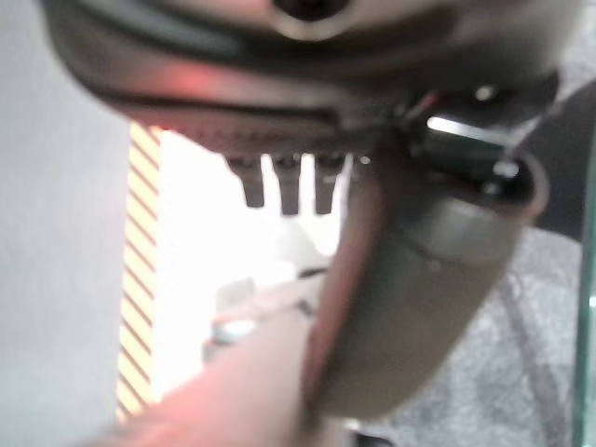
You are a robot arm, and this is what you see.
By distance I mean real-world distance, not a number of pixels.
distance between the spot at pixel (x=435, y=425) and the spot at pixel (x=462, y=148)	60.3 cm
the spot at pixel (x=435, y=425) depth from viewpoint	50.2 cm
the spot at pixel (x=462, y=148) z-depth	5.0 cm
